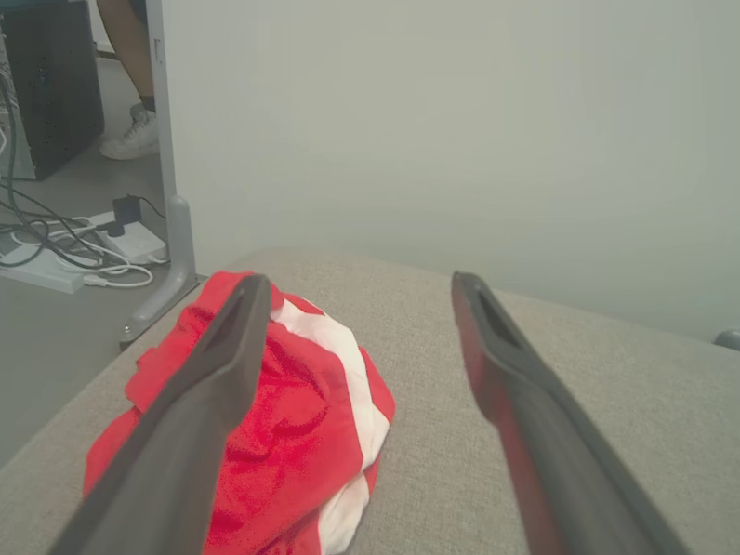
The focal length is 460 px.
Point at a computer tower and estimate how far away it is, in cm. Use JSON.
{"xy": [36, 37], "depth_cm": 127.3}
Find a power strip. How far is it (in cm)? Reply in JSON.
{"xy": [139, 244], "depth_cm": 113.4}
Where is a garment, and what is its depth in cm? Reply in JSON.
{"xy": [297, 479], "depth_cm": 23.2}
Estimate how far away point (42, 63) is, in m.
1.322
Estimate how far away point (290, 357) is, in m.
0.282
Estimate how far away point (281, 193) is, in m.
0.788
